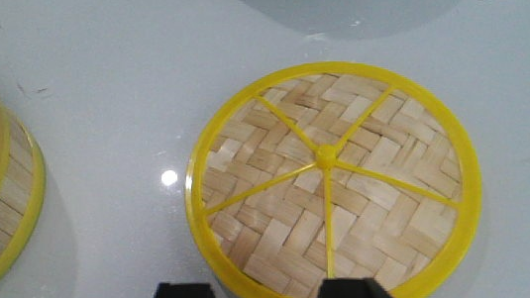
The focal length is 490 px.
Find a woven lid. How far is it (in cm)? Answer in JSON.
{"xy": [333, 170], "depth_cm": 34.6}
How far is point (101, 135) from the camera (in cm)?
43.2
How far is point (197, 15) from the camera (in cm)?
48.7
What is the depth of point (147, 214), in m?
0.392
